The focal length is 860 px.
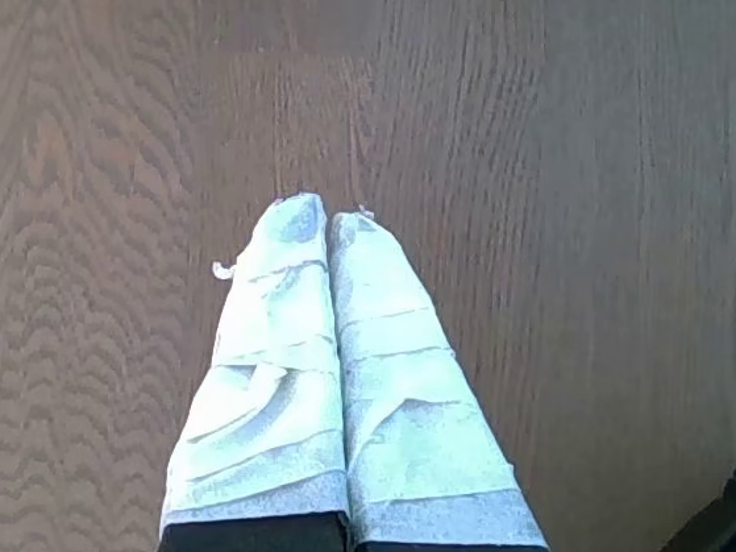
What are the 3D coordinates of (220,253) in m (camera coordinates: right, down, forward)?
(-0.115, -0.017, 0.650)

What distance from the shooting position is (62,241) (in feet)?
2.088

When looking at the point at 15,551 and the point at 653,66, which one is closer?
the point at 15,551

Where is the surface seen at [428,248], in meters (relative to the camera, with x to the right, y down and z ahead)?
(0.044, -0.022, 0.674)

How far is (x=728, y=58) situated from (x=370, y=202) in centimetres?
31.4

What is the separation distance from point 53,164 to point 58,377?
16.8 centimetres

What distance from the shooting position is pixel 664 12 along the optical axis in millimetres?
726

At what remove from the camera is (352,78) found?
2.253 ft

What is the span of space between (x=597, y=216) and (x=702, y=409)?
0.165 metres

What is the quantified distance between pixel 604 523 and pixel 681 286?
0.625 ft

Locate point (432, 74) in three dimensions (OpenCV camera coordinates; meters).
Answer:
(0.049, -0.161, 0.696)

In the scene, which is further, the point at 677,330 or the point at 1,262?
the point at 677,330

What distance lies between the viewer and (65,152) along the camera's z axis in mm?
646

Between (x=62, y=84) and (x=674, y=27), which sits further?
(x=674, y=27)

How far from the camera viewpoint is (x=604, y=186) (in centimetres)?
70.3

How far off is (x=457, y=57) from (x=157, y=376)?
0.347m

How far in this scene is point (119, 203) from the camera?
64.7 centimetres

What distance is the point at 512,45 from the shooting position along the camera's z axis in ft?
2.320

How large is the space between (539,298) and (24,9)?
0.470 meters

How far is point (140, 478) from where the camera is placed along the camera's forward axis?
621 millimetres

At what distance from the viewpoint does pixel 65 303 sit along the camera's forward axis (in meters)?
0.631
